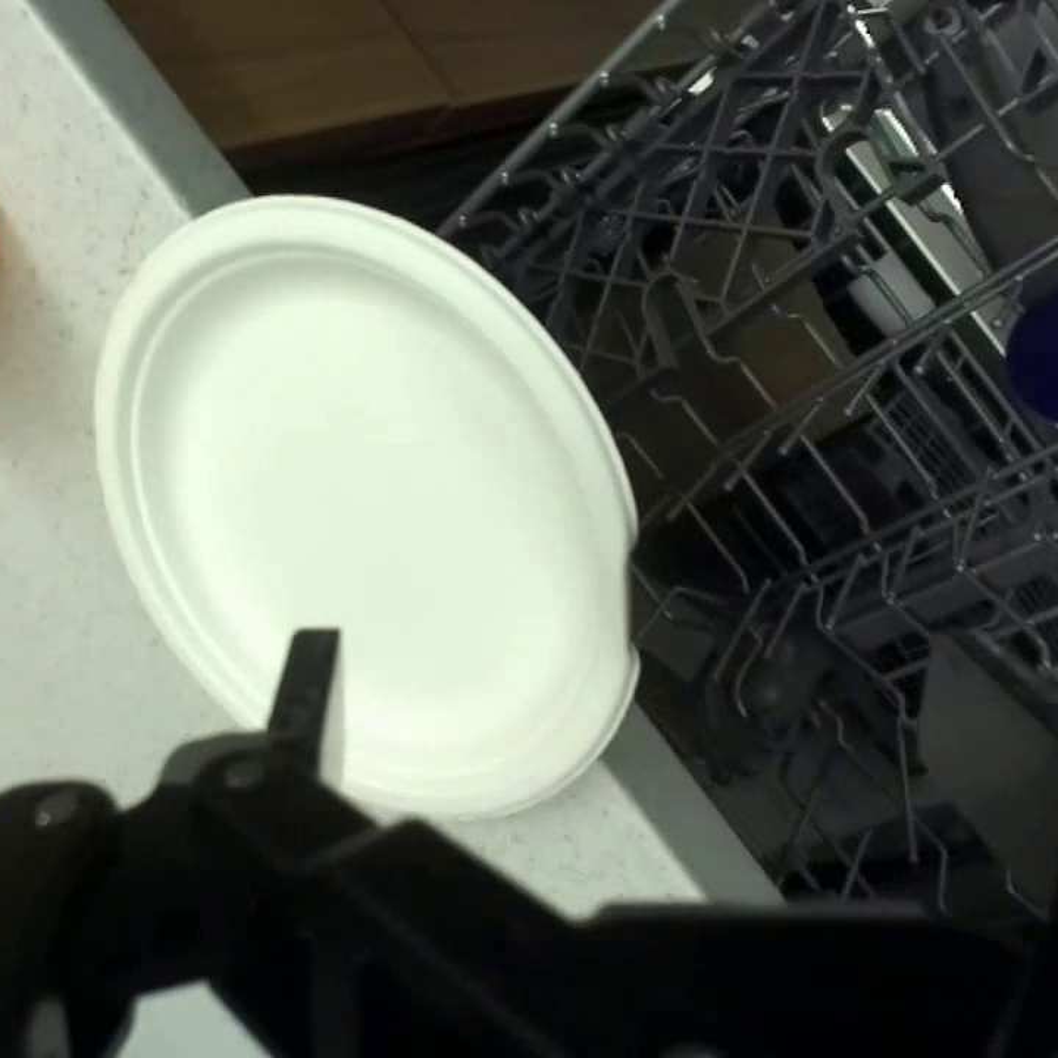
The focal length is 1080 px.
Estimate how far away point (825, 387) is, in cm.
48.6
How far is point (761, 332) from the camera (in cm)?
52.0
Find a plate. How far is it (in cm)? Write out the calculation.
Position in the image: (362, 475)
Endpoints: (156, 251), (589, 763)
Apparent size = sqrt((589 - 156)**2 + (763 - 251)**2) = 671 px
Actual size ~ 17.2 cm
Distance = focal length * actual size / apparent size = 1080 * 17.2 / 671 = 27.7 cm
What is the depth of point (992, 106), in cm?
41.7
